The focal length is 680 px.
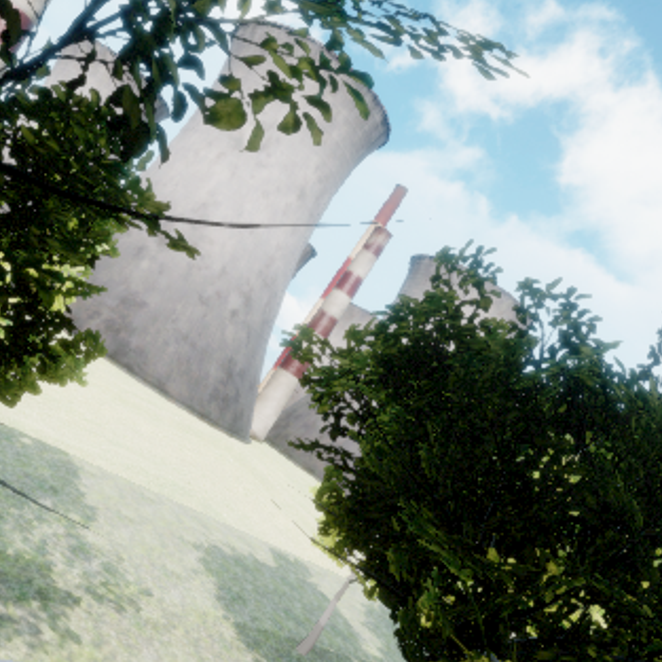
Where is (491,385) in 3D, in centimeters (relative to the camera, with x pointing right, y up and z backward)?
(209, -77, -964)

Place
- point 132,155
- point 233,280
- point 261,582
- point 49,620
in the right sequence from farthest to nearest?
point 233,280 > point 261,582 > point 49,620 > point 132,155

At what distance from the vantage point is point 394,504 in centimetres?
1287

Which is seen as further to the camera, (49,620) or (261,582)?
(261,582)

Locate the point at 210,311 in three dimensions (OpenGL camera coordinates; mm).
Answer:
(-14048, 2073, -75571)

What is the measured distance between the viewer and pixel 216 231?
254ft

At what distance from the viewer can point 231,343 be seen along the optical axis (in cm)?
7770

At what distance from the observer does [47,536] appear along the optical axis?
1485cm

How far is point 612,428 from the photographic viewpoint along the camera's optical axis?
11.8m

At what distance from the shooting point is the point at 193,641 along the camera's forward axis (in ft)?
48.9

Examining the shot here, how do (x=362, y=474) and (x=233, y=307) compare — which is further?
(x=233, y=307)

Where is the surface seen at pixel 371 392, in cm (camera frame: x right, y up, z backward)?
(62, -111, -1229)

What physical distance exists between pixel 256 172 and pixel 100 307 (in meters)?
24.7

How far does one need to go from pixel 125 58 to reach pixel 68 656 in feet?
33.1

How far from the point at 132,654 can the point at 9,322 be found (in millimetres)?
9295

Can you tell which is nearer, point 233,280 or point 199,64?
point 199,64

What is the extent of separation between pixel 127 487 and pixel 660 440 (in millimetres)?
19466

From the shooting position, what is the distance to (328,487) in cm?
1951

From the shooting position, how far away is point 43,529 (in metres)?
15.0

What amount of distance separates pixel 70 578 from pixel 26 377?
16.2 feet

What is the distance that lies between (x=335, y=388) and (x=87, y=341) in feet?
15.7

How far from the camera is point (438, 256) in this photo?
11756mm

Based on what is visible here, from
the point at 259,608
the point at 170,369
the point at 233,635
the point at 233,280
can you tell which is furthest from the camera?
the point at 233,280
